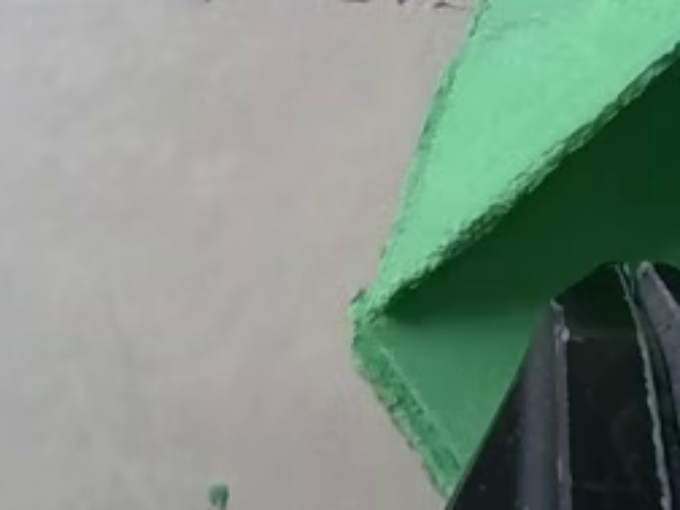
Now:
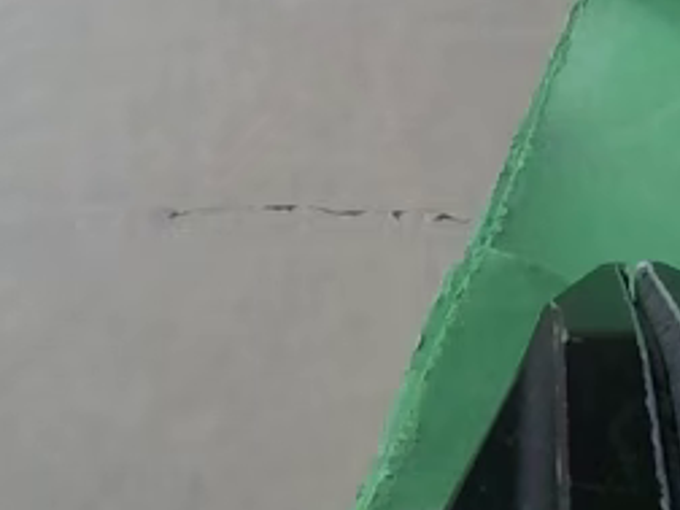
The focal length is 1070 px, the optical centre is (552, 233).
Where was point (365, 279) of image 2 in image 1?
[368, 52]
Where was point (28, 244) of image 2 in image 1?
[82, 21]
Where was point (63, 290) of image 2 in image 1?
[110, 57]
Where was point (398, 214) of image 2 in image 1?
[401, 2]
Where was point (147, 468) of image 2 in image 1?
[174, 194]
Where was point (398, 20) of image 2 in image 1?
out of view
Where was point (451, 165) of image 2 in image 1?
out of view
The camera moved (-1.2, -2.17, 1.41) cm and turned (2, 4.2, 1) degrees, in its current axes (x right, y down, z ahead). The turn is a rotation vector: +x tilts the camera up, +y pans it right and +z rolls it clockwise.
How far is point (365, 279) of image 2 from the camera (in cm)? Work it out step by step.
Match in image 1: (368, 52)
Lens distortion: small
Corrected for the turn = (368, 52) rotated by (-2, -4.2, -1) degrees = (284, 92)
Shift in y = 92 - 279 = -187 px
Pixels from centre = 92 - 233 = -141 px
Depth = (focal length * move down - pixels from centre * move ahead) / shift = (1070 * (-2.17) - (-141) * 1.41) / (-187) = (-2321.9 - (-198.81)) / (-187) = -2123.09 / (-187) = 11.4 cm
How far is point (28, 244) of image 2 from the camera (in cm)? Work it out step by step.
Match in image 1: (82, 21)
Lens distortion: small
Corrected for the turn = (82, 21) rotated by (-2, -4.2, -1) degrees = (-15, 62)
Shift in y = 62 - 244 = -182 px
Pixels from centre = 62 - 233 = -171 px
Depth = (focal length * move down - pixels from centre * move ahead) / shift = (1070 * (-2.17) - (-171) * 1.41) / (-182) = (-2321.9 - (-241.11)) / (-182) = -2080.79 / (-182) = 11.4 cm
